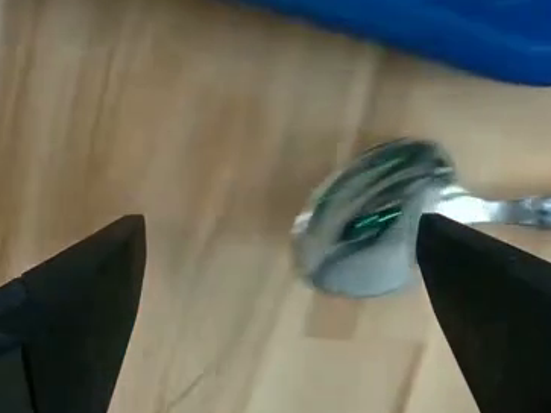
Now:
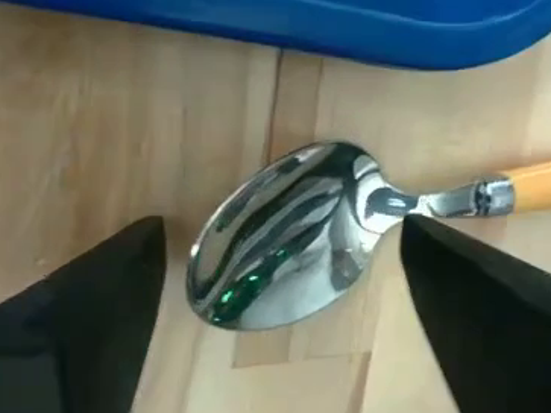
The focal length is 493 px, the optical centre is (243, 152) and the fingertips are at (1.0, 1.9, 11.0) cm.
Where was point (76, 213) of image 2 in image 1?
[192, 177]
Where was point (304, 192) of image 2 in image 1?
[387, 184]
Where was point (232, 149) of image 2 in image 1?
[330, 136]
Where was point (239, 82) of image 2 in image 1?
[344, 77]
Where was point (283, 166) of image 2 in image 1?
[373, 157]
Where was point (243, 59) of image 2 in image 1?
[351, 57]
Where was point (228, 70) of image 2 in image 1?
[337, 65]
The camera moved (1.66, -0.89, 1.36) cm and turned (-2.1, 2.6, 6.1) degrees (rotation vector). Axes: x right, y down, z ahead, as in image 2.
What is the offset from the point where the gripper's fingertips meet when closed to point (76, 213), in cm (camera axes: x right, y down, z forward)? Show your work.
Same point in image 1: (192, 177)
Lens distortion: small
With the camera's turn undone = (192, 177) rotated by (2.1, -2.6, -6.1) degrees = (171, 166)
Parallax in x = 171 - 76 = 95 px
Pixels from centre = 171 - 243 = -72 px
Depth = (focal length × move right - pixels from centre × move ahead) / parallax = (493 × 1.66 - (-72) × 1.36) / 95 = (818.38 - (-97.92)) / 95 = 916.3 / 95 = 9.6 cm
Right of the camera = (x - centre x) × depth / focal length = (76 - 243) × 9.6 / 493 = -3.3 cm
Down from the camera = (y - centre y) × depth / focal length = (213 - 152) × 9.6 / 493 = 1.2 cm
From the fingertips = (right, down, depth) - fingertips = (-3.3, 1.2, 9.6) - (1.0, 1.9, 11.0) = (-4.3, -0.7, -1.4) cm
Between the fingers? maybe
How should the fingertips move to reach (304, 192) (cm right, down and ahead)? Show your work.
Same point in image 1: (387, 184)
Lens distortion: small
With the camera's turn undone = (387, 184) rotated by (2.1, -2.6, -6.1) degrees = (364, 152)
Parallax in x = 364 - 304 = 60 px
Pixels from centre = 364 - 243 = 121 px
Depth = (focal length × move right - pixels from centre × move ahead) / parallax = (493 × 1.66 - 121 × 1.36) / 60 = (818.38 - 164.56) / 60 = 653.82 / 60 = 10.9 cm
Right of the camera = (x - centre x) × depth / focal length = (304 - 243) × 10.9 / 493 = 1.3 cm
Down from the camera = (y - centre y) × depth / focal length = (192 - 152) × 10.9 / 493 = 0.9 cm
From the fingertips = (right, down, depth) - fingertips = (1.3, 0.9, 10.9) - (1.0, 1.9, 11.0) = (0.3, -1.0, -0.1) cm
Between the fingers? yes
